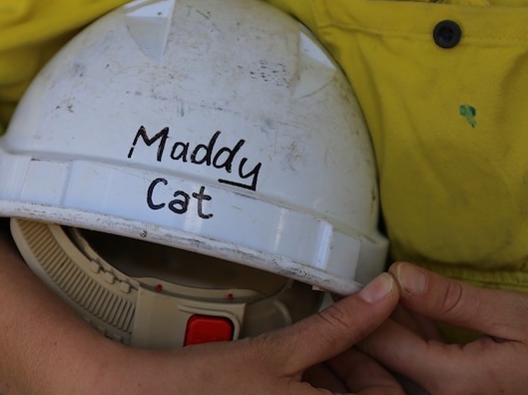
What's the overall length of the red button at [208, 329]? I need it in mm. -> 27 millimetres
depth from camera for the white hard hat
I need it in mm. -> 784 millimetres
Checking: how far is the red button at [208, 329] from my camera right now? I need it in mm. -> 815 millimetres
